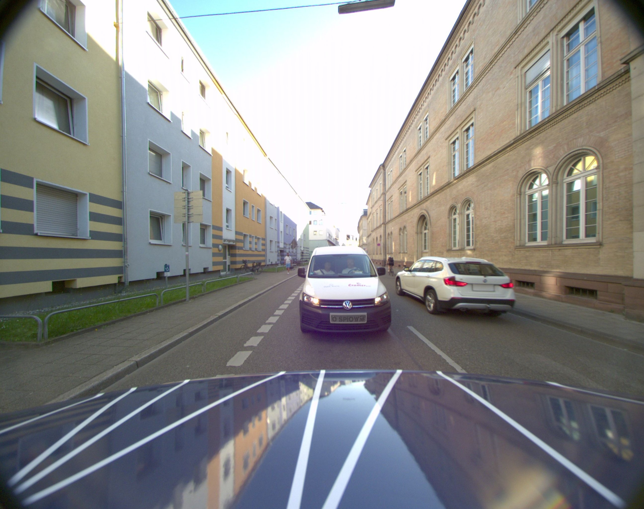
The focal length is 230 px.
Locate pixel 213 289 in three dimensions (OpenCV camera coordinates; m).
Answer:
(-4.79, 1.40, 9.88)

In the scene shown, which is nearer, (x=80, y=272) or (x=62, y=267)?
(x=62, y=267)

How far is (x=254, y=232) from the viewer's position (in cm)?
2065

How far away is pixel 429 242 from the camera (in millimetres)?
16709

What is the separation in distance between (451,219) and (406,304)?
8.80 m

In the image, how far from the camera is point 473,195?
11.5 meters

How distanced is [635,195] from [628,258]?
4.91 feet

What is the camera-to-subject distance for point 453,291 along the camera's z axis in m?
5.02

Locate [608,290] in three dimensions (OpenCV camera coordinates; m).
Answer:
(7.27, 0.84, 5.77)

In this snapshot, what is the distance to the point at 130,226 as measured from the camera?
8147 mm

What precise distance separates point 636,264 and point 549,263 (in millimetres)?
2503

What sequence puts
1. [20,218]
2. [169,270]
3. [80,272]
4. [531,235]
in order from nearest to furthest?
[20,218]
[80,272]
[531,235]
[169,270]

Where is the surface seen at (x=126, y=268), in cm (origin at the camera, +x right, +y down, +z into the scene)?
(-695, 39, 801)

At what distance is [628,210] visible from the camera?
5431mm

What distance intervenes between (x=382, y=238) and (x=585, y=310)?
26.0 meters

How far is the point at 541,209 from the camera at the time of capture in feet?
26.1

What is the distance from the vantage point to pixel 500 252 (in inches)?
379

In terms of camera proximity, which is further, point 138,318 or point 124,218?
point 124,218

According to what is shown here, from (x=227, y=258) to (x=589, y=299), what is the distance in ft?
58.1

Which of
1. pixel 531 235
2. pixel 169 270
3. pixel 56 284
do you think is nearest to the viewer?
pixel 56 284

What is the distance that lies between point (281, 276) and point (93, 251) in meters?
11.0

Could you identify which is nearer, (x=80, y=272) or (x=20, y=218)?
(x=20, y=218)

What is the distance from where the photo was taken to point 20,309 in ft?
17.2
